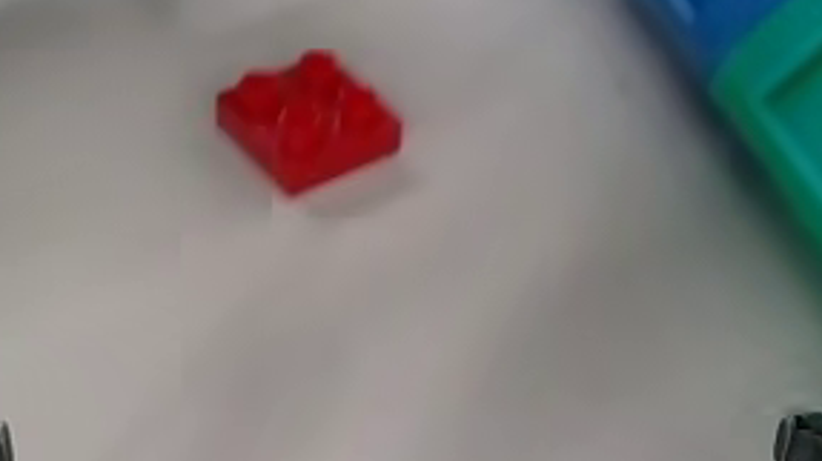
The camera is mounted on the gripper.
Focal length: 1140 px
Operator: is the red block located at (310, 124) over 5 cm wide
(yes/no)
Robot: no
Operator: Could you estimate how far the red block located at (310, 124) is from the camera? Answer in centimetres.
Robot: around 26 cm
